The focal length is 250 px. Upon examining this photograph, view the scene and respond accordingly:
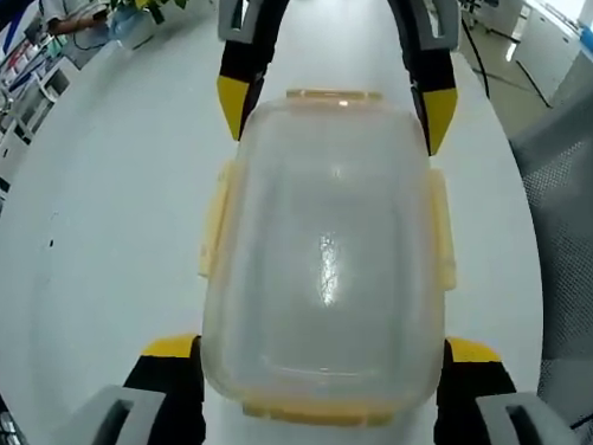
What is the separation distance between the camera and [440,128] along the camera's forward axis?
11.8cm

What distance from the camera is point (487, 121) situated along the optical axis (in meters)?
0.211

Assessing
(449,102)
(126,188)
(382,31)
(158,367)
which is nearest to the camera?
(158,367)

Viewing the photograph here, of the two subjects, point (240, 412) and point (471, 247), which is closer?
point (240, 412)

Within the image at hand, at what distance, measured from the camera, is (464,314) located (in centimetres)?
14.5

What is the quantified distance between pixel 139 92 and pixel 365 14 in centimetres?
43.0

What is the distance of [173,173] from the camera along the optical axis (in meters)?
0.229

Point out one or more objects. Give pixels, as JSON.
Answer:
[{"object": "white table", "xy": [103, 239]}, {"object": "seated person", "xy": [68, 2]}, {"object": "clear plastic food container", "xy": [326, 251]}]

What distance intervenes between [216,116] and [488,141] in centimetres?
30.1

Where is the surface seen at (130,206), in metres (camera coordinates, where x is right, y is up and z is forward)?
(-0.177, 0.017, 0.223)

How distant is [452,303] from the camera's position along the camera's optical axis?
15.0cm

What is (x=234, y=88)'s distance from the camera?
127 millimetres

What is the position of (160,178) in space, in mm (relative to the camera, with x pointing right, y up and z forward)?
(-142, 45, 230)

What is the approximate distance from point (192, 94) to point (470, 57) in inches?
97.63

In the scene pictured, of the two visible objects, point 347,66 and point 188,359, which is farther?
point 347,66

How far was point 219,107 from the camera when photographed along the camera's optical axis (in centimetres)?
25.9

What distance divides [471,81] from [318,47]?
22.1cm

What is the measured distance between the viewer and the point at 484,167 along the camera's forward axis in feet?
0.620
